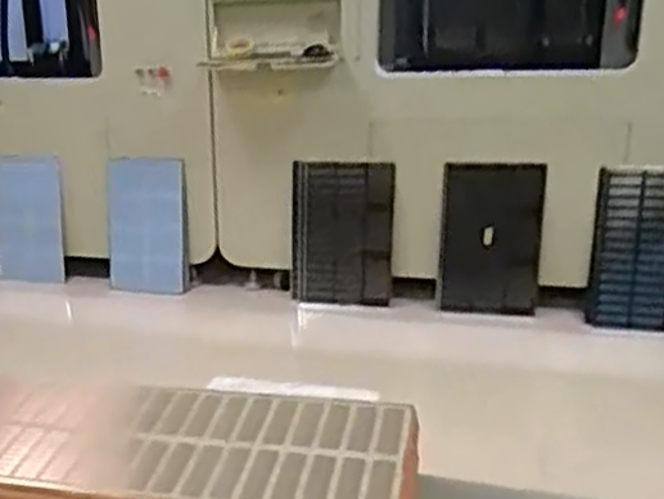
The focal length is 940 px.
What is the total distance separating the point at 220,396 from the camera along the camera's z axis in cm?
112.5

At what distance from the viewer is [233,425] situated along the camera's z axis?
1100 mm

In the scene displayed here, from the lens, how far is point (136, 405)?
1.096 m

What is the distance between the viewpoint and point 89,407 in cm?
109.1

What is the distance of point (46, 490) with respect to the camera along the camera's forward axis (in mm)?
931

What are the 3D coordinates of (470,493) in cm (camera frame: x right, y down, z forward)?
(14.8, 26.5, 104.8)

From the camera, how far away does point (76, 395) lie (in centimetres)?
113.3

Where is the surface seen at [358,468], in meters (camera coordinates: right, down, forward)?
(0.028, 0.232, 1.004)

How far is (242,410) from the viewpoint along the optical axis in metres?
1.111

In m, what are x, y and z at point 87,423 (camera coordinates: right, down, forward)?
(-0.278, 0.199, 1.043)

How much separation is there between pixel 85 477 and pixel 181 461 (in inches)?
4.22

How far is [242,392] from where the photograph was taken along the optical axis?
3.745ft

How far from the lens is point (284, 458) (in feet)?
3.317
